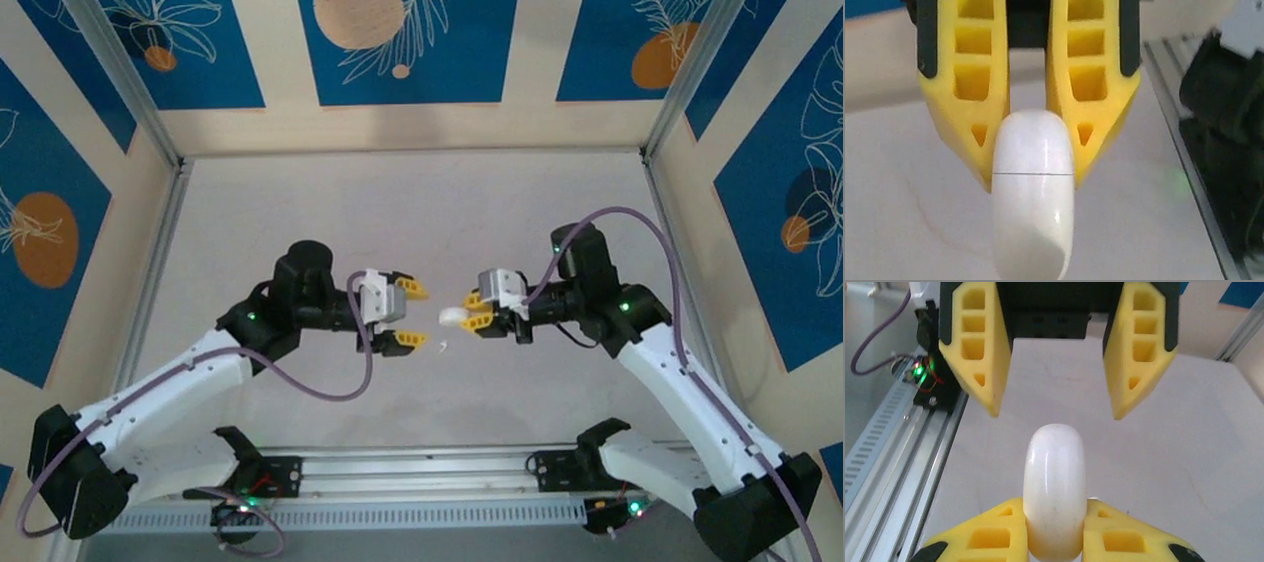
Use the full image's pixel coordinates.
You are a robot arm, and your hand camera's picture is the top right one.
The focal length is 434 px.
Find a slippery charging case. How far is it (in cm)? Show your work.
Pixel: (1030, 217)
Opposite edges: (991, 200), (1074, 200)
Apparent size = 1074 − 991 = 83 px
Physical size ≈ 1.9 cm
Distance = focal length × physical size ÷ apparent size = 434 × 1.9 ÷ 83 = 9.9 cm
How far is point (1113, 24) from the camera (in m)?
0.125
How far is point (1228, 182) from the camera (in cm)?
42.6
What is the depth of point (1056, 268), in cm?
10.3
